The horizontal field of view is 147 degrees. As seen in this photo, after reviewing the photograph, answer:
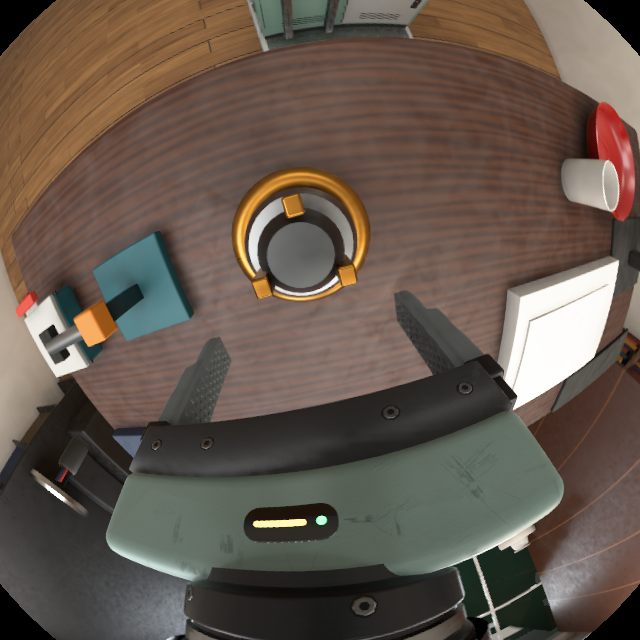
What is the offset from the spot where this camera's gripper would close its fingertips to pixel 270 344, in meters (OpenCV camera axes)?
(-0.061, 0.028, 0.187)

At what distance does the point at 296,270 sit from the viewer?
0.147 meters

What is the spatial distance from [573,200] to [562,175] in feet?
0.165

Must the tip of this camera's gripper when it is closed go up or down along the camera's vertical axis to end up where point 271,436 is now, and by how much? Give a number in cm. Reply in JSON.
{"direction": "down", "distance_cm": 2.4}

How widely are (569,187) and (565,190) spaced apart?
14mm

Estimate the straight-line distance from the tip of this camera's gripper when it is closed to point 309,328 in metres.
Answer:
0.180

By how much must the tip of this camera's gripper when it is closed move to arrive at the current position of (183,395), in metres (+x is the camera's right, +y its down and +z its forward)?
(-0.057, 0.030, -0.051)

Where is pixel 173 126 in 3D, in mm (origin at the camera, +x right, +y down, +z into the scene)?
(-174, -230, 198)

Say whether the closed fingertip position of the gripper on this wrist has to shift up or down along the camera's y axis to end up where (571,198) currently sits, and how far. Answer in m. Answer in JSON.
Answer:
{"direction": "up", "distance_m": 0.219}

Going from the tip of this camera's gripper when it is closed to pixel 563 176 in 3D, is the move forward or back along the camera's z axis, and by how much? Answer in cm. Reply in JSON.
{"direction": "forward", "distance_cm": 7.4}

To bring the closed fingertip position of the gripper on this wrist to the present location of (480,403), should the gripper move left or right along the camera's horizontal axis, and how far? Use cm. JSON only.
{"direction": "right", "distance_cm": 4.6}

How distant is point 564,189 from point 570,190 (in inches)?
0.56

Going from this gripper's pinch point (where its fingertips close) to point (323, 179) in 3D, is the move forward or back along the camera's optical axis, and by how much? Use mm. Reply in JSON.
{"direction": "forward", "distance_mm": 39}

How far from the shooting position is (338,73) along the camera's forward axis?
0.612 ft

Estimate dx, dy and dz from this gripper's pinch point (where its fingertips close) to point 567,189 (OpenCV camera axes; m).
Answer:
(0.432, -0.229, 0.080)

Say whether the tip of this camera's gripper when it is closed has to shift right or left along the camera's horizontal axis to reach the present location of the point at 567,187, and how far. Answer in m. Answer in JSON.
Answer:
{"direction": "right", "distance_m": 0.429}

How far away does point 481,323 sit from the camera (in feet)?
1.154

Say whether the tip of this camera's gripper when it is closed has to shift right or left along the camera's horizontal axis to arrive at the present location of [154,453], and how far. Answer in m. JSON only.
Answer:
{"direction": "left", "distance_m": 0.043}

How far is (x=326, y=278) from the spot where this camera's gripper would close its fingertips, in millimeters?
33

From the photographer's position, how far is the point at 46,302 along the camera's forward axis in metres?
0.214
